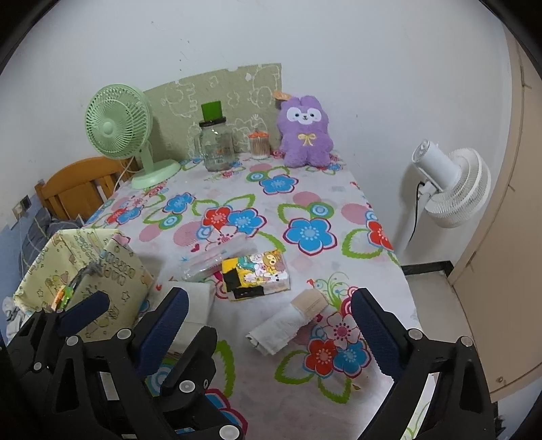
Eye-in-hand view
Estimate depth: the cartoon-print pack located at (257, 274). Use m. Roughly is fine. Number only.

0.24

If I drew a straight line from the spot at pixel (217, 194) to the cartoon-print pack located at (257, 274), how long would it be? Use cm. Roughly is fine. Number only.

26

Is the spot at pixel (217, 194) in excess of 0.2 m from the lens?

yes

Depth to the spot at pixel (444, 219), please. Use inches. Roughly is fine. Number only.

18

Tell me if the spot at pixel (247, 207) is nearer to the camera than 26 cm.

no

